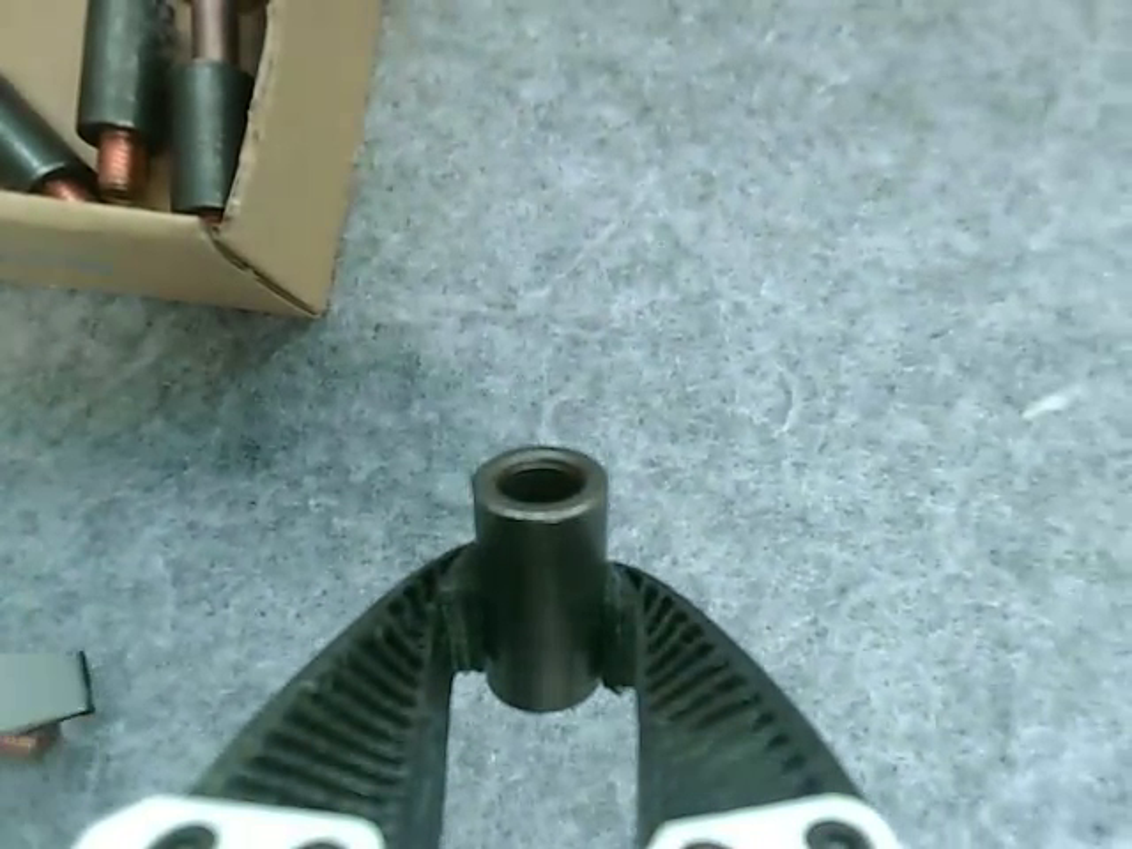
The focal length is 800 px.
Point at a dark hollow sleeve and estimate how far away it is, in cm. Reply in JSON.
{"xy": [540, 550], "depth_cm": 10.6}
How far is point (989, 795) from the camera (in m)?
0.160
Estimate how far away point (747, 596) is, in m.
0.168
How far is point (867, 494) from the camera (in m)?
0.169
